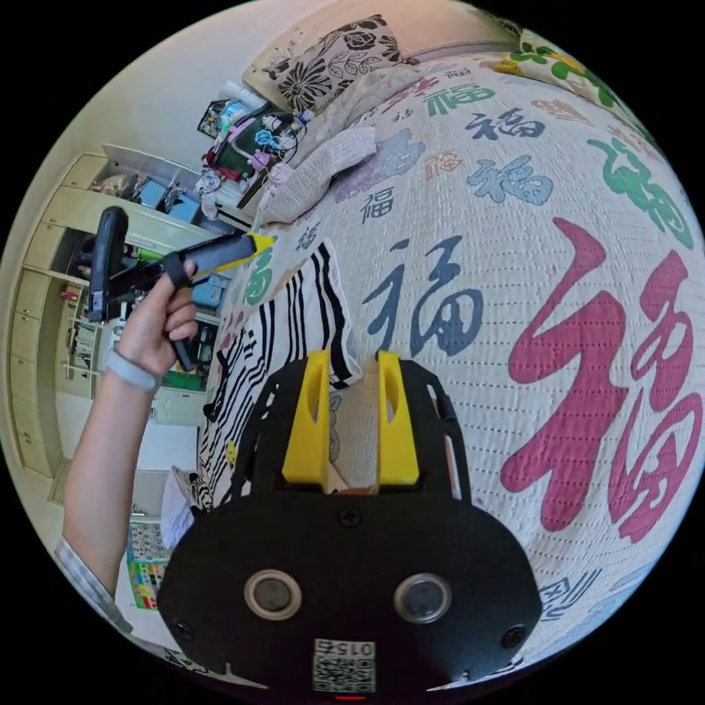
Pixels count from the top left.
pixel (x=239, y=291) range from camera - 48 cm
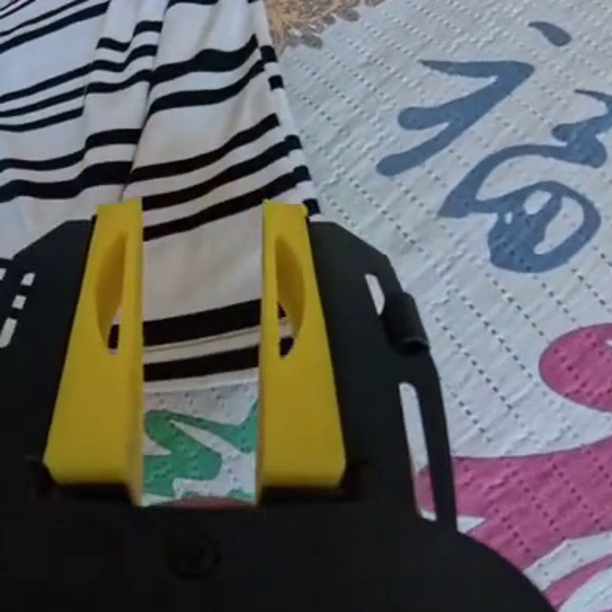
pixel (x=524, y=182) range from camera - 16 cm
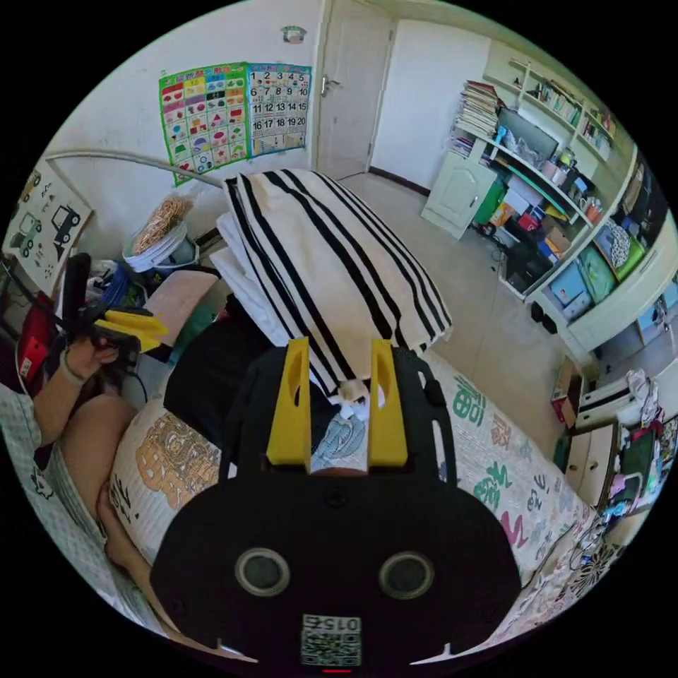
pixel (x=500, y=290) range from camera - 107 cm
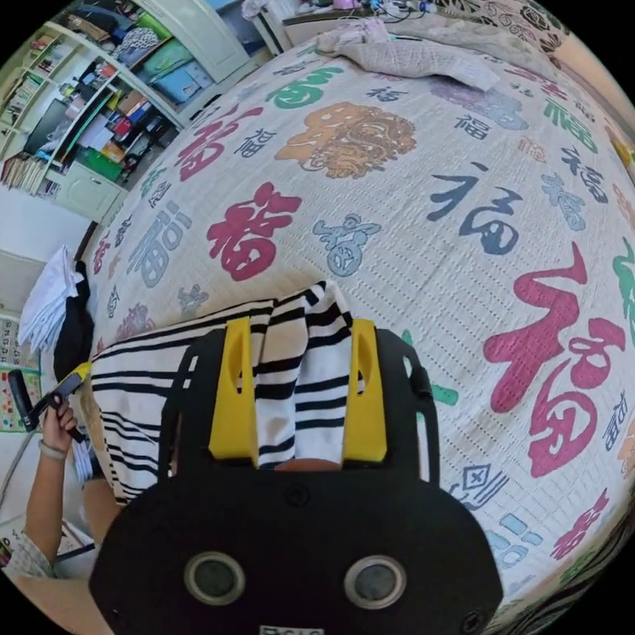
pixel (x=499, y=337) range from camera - 14 cm
